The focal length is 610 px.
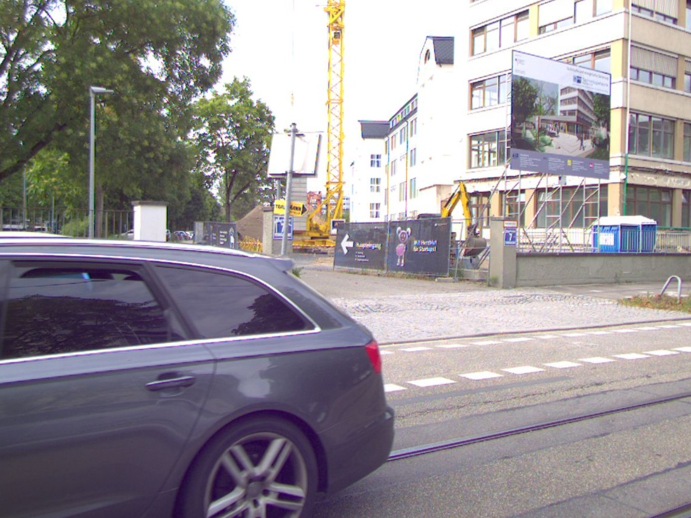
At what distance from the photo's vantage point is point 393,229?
22.3m

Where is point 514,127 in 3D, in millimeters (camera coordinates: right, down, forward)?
(5104, -3891, 19274)

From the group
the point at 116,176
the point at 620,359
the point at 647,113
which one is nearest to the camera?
the point at 620,359

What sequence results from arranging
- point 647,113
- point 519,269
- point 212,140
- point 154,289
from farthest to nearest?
point 212,140 → point 647,113 → point 519,269 → point 154,289

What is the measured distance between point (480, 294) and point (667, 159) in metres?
30.4

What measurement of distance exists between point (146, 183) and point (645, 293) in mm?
15036

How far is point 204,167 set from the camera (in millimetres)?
41151

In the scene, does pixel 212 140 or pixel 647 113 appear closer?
pixel 647 113

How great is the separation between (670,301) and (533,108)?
23.2ft

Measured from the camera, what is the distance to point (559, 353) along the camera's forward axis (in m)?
8.18

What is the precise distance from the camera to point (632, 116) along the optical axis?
38386mm

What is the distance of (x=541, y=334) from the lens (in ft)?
32.4

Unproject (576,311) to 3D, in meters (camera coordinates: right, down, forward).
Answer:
(4.80, 1.05, 13.58)

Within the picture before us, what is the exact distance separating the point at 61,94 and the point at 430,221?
1187 centimetres

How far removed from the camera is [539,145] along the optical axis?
2003cm

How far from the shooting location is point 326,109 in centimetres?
4214

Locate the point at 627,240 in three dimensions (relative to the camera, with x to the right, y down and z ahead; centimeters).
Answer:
(1033, -71, 2400)

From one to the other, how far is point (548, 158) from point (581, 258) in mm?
3255

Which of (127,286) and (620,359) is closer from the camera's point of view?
(127,286)

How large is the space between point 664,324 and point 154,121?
13.9 metres

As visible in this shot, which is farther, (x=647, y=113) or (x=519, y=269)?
(x=647, y=113)

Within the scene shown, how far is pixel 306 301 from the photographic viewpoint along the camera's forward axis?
3.17 m

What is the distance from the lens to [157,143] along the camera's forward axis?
17.7m
